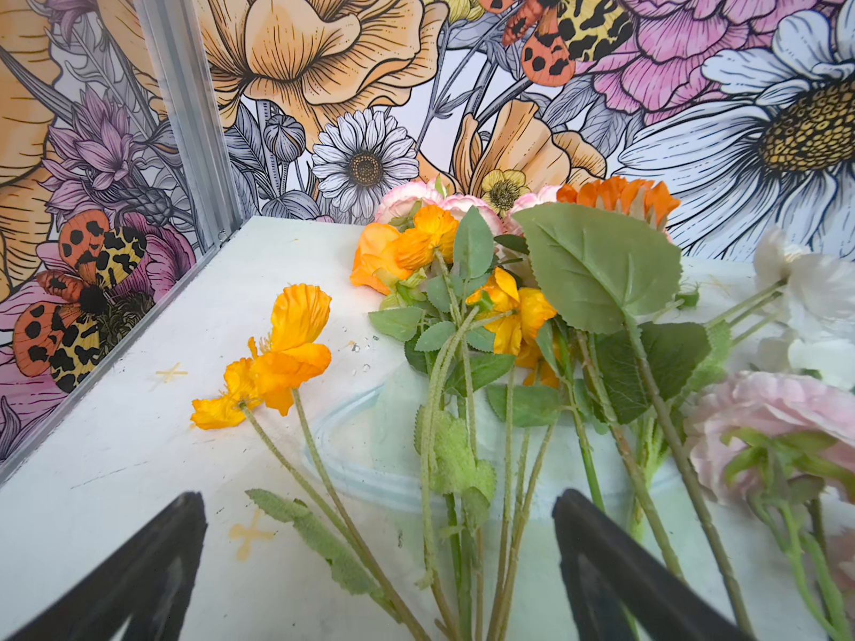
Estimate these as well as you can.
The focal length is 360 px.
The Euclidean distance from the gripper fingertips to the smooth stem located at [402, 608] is 3.3 in.
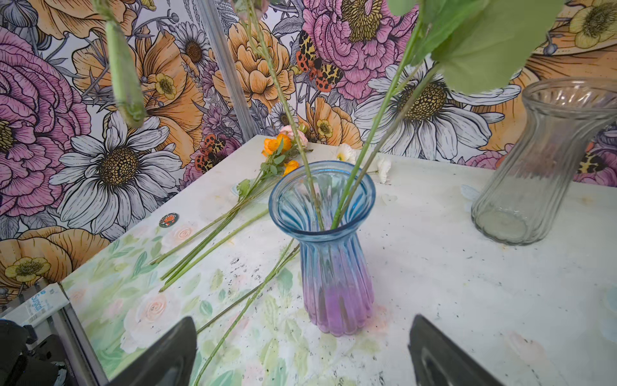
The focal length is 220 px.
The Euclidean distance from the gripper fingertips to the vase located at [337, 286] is 6.3 in.
